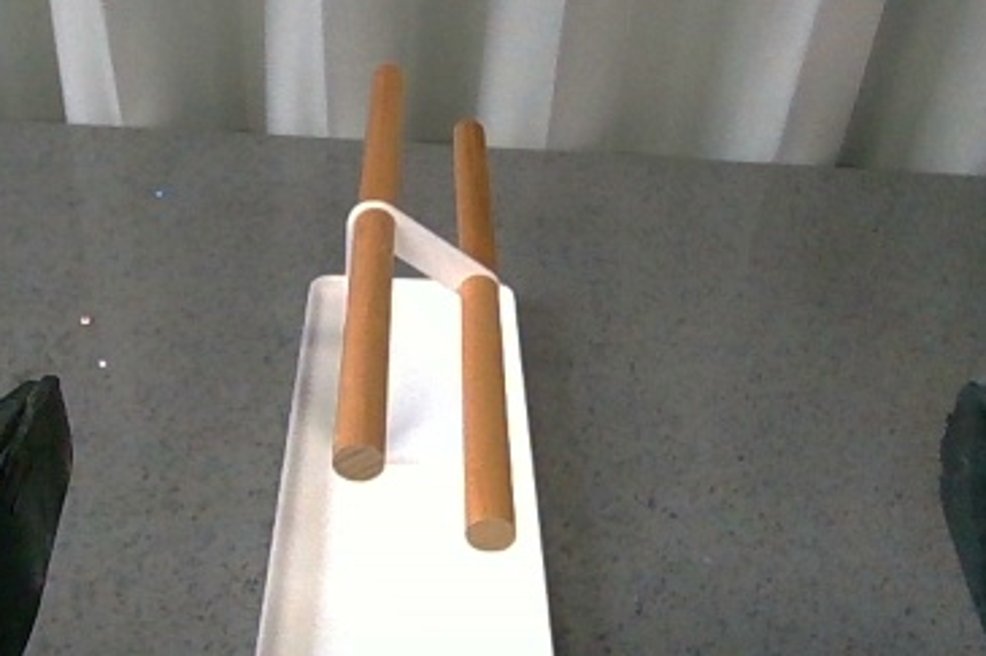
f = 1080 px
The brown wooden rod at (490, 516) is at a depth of 29.4 cm.
